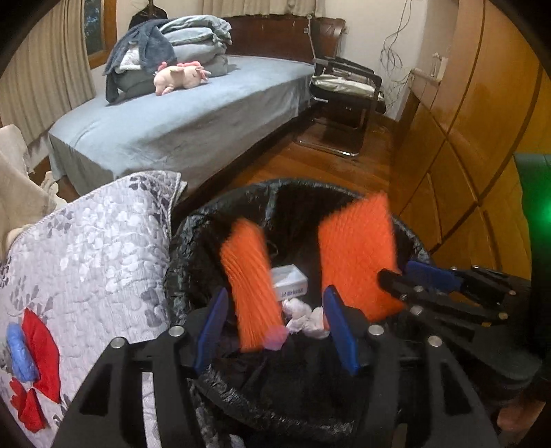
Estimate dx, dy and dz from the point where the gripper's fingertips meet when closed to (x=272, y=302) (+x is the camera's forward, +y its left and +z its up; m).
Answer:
(0.068, 0.002, -0.031)

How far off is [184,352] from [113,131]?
0.841 m

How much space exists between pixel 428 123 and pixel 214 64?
48.73 inches

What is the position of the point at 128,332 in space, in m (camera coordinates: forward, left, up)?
(0.174, 0.163, -0.108)

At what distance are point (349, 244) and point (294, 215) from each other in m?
0.114

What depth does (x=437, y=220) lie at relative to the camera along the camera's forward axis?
44.0 centimetres

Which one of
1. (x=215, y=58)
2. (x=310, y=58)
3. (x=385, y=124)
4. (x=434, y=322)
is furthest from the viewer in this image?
(x=385, y=124)

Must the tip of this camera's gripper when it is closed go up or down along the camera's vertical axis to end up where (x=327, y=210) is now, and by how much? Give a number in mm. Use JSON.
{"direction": "up", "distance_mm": 75}

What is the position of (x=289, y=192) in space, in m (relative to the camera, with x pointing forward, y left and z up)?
(0.305, -0.020, 0.063)

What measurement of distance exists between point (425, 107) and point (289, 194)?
106.3cm

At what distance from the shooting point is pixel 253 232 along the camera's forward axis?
0.247 m

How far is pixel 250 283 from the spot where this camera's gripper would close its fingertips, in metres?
0.088

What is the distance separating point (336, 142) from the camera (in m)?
1.417

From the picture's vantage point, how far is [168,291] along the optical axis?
18.0 cm

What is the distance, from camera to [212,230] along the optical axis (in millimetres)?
240

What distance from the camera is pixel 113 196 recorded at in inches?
11.30

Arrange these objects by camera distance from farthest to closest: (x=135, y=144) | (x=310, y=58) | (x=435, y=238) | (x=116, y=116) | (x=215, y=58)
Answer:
1. (x=310, y=58)
2. (x=215, y=58)
3. (x=116, y=116)
4. (x=135, y=144)
5. (x=435, y=238)

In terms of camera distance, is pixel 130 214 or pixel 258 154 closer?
pixel 130 214

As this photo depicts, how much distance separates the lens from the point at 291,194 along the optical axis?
1.009ft

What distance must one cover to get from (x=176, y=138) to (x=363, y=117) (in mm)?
1522

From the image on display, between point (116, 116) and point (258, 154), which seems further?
point (258, 154)

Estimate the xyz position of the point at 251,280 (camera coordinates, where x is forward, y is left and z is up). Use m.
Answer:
(0.215, 0.025, -0.047)

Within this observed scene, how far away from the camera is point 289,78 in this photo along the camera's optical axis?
1084 mm

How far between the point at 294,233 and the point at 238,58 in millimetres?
2117

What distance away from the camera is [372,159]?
1.343m

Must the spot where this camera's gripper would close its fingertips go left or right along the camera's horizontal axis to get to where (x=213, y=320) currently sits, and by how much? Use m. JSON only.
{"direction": "left", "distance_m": 0.028}

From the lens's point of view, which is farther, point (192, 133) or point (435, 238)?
point (192, 133)
